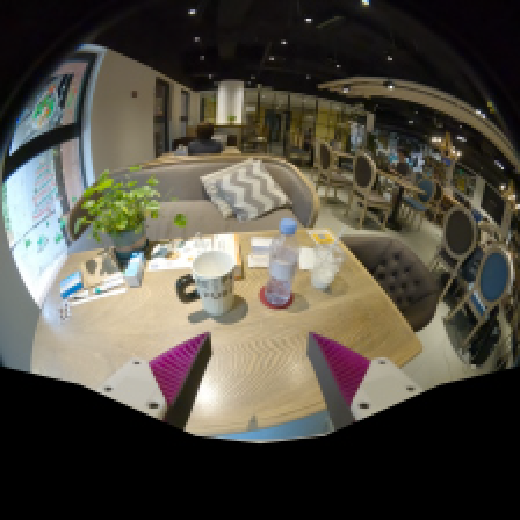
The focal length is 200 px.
Planning a pinch grasp on the mug: how wide is it in m? No need to be exact.
I'd say 0.11m.
Tell me the distance from the viewpoint to the wooden tabletop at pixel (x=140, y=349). (in m) No need to be exact.
The wooden tabletop sits about 0.35m away.
Could you estimate how far the potted plant is from the camera in m? No need to be exact.
Looks like 0.46m.
